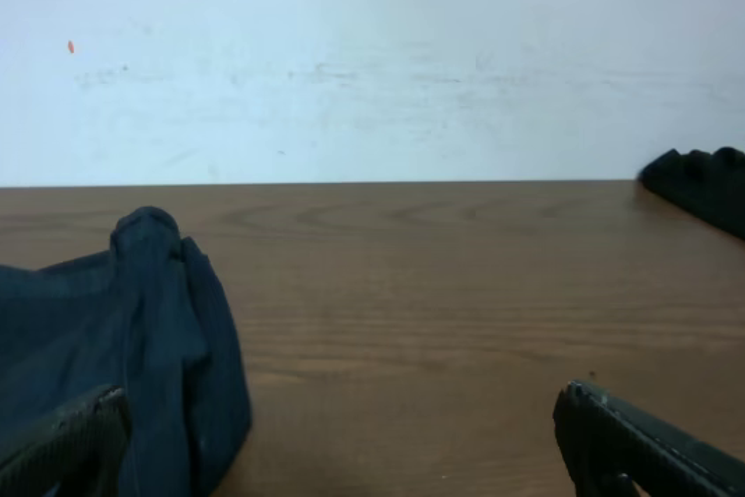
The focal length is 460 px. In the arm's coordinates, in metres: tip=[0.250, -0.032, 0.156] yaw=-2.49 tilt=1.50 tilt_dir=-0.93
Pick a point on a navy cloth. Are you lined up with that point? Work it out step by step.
Navy cloth: pixel (17, 337)
Going straight down, the gripper lands: below the picture
Gap right in the picture ≈ -0.211 m
Gap up in the picture ≈ 0.166 m
Picture right, in the arm's axes = (cos(yaw), sin(yaw)) = (cos(-2.49), sin(-2.49)) = (-0.795, -0.606)
Picture up, in the arm's axes = (-sin(yaw), cos(yaw)) = (0.606, -0.795)
Move = gap right * picture right + gap up * picture up = -0.211 * (-0.795, -0.606) + 0.166 * (0.606, -0.795) = (0.268, -0.004) m
Target = tip + move = (0.250, -0.032) + (0.268, -0.004) = (0.518, -0.036) m
Distance to move = sqrt(0.268^2 + (-0.004)^2) = 0.268 m
Lined up (within 0.02 m)? 0.268 >= 0.02, so no
